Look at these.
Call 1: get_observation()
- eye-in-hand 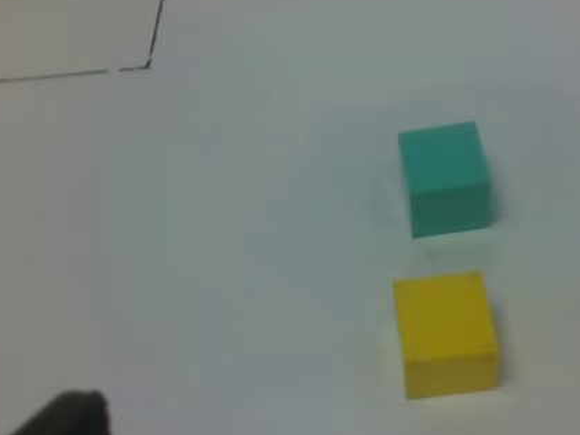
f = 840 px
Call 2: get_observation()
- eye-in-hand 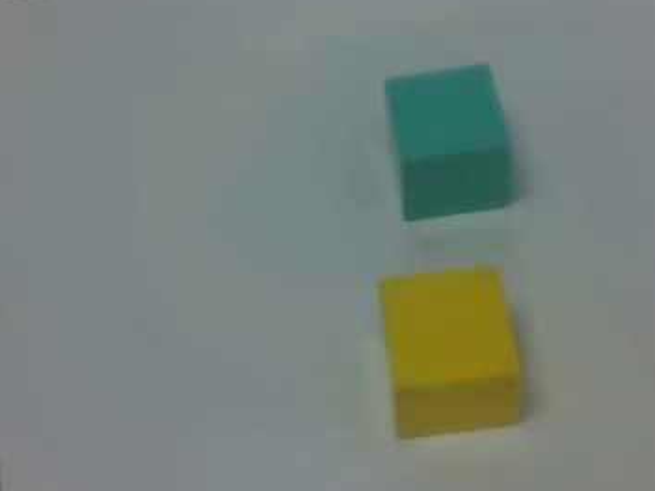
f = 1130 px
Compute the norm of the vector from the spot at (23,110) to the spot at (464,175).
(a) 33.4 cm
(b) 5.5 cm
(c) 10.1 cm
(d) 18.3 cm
d
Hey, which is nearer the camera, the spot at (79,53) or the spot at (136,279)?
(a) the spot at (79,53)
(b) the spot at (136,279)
b
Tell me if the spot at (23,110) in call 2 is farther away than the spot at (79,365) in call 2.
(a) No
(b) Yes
b
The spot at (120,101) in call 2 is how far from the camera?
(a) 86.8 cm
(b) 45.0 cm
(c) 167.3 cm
b
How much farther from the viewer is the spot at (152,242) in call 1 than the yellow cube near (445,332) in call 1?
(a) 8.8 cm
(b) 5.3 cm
a
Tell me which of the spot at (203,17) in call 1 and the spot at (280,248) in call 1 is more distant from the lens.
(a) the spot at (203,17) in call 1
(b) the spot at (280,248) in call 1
a
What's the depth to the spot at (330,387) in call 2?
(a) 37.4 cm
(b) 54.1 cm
a
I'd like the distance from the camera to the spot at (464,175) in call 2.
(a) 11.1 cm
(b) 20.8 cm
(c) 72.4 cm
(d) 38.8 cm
d
